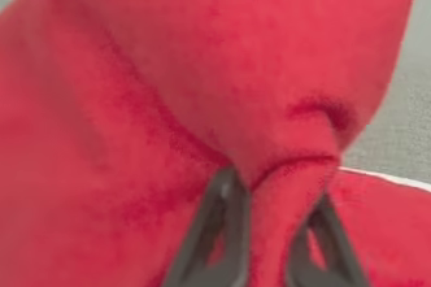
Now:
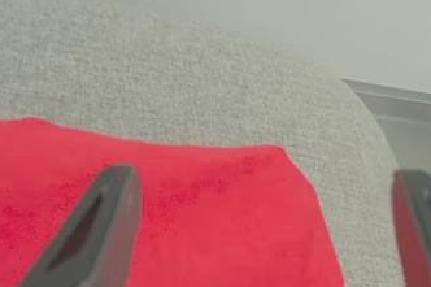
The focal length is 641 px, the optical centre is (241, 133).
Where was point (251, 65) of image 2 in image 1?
out of view
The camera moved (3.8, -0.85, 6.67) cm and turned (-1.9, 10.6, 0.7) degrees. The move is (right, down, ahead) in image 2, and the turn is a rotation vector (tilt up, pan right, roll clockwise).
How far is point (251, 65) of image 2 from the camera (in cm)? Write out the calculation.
Same point in image 1: out of view, so can't triangulate
Depth by eye ≈ 35.0 cm
